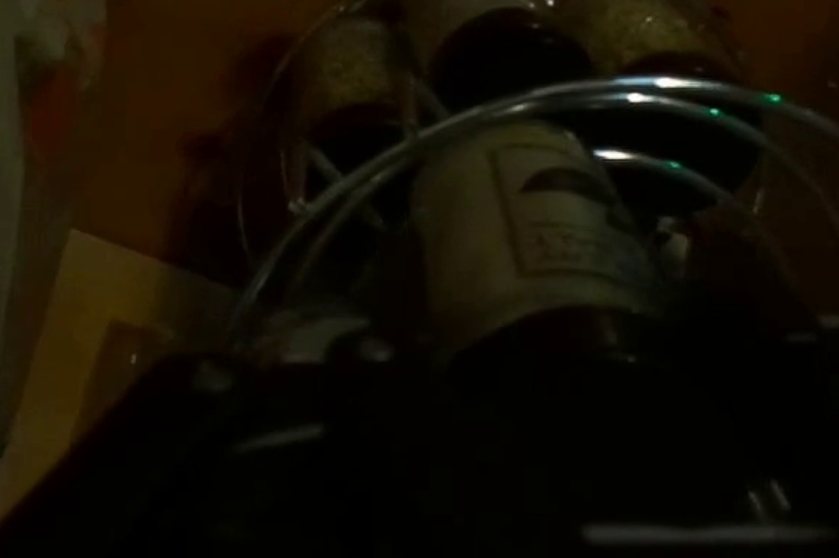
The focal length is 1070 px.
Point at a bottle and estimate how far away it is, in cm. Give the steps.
Location: (493, 47)
Endpoints: (412, 43), (548, 8)
Apparent span = √((548 - 412)² + (43 - 8)²) = 140 px
True span ≈ 4.2 cm
Depth = focal length · true span / apparent span = 1070 · 4.2 / 140 = 32.1 cm
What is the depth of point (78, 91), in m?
0.280
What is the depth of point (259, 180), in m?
0.404
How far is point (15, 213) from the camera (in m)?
0.182
